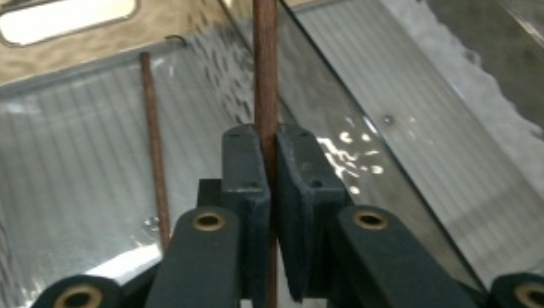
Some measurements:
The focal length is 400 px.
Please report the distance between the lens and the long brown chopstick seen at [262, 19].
About 8.5 cm.
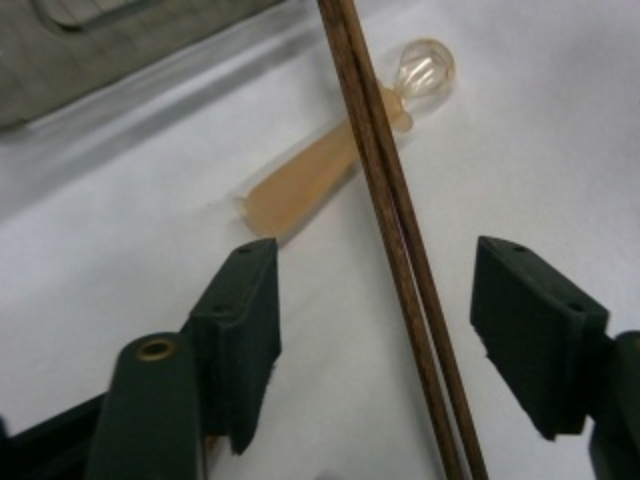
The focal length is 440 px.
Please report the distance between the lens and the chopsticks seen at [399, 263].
About 15.4 cm.
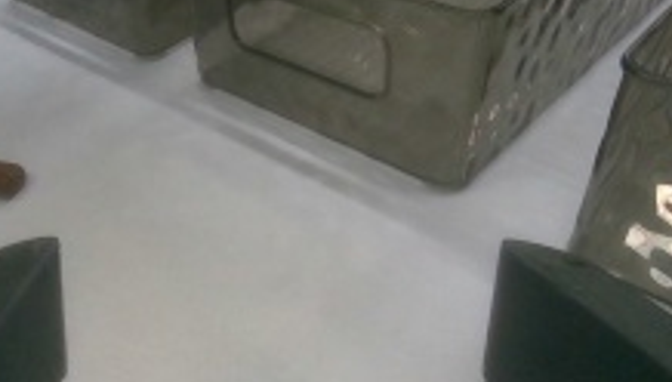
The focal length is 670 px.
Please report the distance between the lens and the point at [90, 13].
About 36.8 cm.
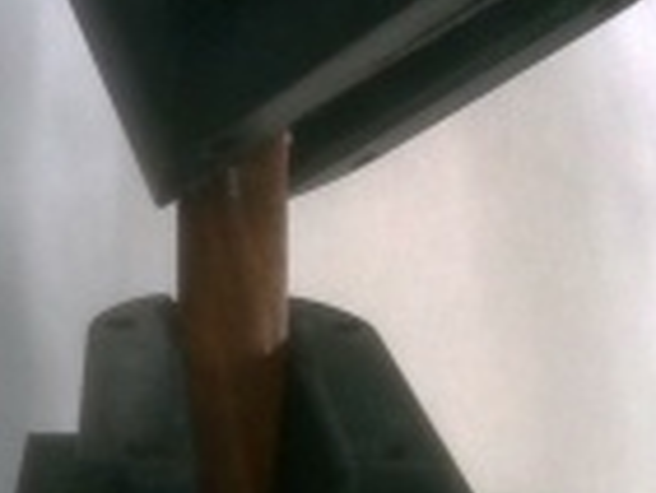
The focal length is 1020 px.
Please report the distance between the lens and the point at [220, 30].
About 7.0 cm.
